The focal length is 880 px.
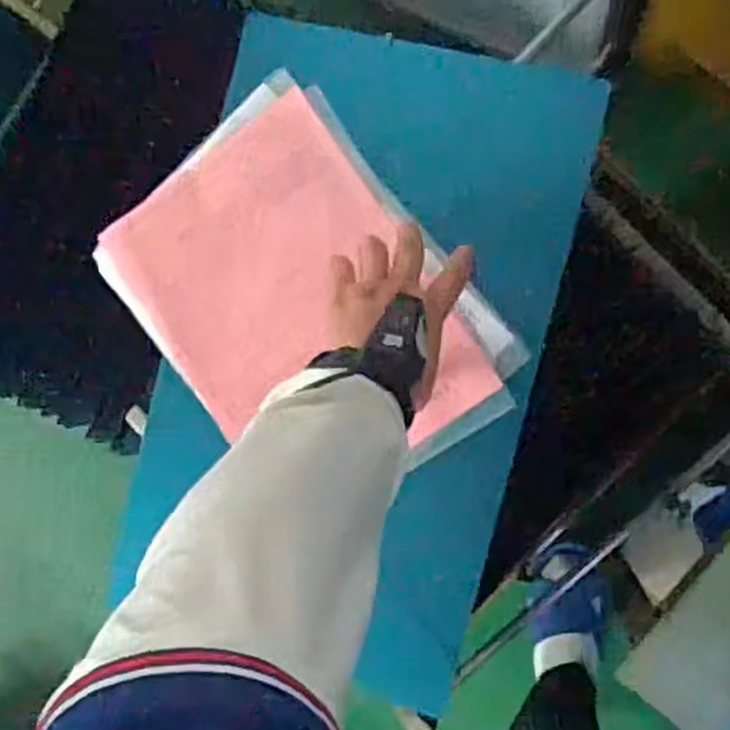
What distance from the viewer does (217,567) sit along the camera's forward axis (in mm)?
321

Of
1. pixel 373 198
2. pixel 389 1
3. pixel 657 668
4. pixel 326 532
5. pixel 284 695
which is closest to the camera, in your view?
pixel 284 695

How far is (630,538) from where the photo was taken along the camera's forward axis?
0.87 meters

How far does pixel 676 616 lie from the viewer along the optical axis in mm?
839

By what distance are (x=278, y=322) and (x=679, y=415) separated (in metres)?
0.41

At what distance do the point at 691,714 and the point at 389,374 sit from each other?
1.796ft

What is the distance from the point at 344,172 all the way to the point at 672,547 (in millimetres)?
480

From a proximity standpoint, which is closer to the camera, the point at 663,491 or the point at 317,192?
the point at 317,192

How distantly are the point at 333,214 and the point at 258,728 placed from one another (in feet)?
1.67

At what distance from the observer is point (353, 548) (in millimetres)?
381

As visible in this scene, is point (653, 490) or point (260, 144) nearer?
point (260, 144)

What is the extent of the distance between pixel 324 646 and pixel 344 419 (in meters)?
0.16

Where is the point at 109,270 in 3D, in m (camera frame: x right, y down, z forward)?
(-0.218, -0.080, 0.754)

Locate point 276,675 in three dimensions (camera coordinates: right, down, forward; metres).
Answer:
(-0.029, 0.100, 0.279)

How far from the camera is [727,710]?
80.0cm

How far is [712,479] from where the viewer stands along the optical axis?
83.4cm

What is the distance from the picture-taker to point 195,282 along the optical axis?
729 millimetres

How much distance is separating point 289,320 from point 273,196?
3.97 inches

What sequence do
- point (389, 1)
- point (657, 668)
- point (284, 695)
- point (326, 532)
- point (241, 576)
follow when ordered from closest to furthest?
point (284, 695) → point (241, 576) → point (326, 532) → point (657, 668) → point (389, 1)

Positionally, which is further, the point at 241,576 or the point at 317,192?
the point at 317,192

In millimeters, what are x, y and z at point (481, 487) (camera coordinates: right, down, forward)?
(95, 99, 706)

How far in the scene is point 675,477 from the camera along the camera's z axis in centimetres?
85.2

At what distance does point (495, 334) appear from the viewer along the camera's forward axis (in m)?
0.69
